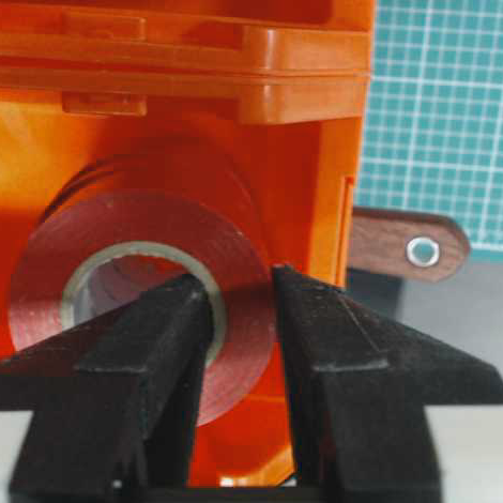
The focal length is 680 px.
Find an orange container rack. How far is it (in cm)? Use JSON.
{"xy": [30, 64], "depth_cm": 15.5}
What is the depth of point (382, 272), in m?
0.276
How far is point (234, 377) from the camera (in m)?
0.161
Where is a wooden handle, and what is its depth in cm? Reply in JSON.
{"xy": [385, 235], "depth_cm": 26.9}
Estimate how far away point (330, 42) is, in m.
0.165
